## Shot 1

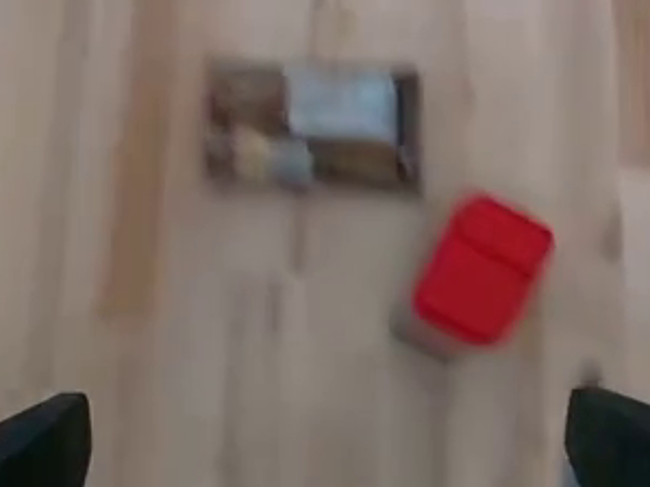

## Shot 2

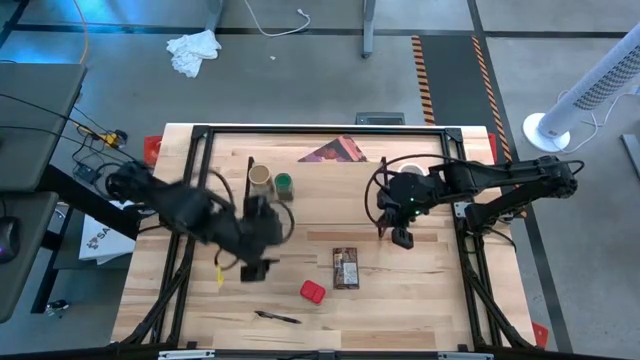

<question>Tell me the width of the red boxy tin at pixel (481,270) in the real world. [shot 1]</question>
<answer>48 mm</answer>
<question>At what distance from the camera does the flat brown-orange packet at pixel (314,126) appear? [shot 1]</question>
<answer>409 mm</answer>
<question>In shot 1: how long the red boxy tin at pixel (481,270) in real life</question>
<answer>69 mm</answer>
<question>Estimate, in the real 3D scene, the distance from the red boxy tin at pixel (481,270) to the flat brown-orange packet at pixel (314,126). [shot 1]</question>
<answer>143 mm</answer>
